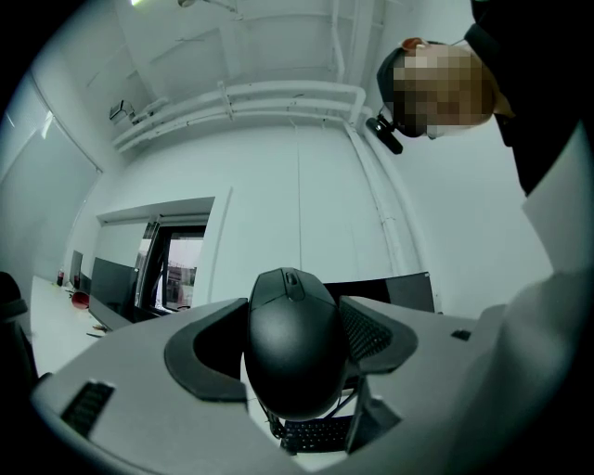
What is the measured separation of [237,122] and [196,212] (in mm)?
1216

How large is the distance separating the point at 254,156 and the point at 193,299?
111.0cm

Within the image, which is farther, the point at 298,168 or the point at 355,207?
the point at 298,168

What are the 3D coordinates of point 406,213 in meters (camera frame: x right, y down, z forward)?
(0.729, -0.143, 0.787)

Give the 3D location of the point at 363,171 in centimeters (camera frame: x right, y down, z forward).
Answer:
(53.4, -51.9, 101.3)

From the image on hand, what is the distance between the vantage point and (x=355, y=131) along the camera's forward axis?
3.782 ft

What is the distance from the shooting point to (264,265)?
699 millimetres

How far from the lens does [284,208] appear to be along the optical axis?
2.771ft

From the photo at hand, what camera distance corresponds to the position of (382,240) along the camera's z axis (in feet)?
2.527

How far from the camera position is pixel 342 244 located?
75.7 centimetres

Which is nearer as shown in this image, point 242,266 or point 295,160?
point 242,266

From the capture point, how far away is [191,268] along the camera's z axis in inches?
38.41

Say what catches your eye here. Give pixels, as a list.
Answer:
- mouse [292, 344]

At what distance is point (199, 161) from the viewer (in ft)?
3.445

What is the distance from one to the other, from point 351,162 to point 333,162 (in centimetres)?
15.8

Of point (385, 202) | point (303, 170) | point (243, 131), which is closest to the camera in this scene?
point (385, 202)

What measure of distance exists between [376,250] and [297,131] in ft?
4.376

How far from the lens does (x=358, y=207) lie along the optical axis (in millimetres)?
863
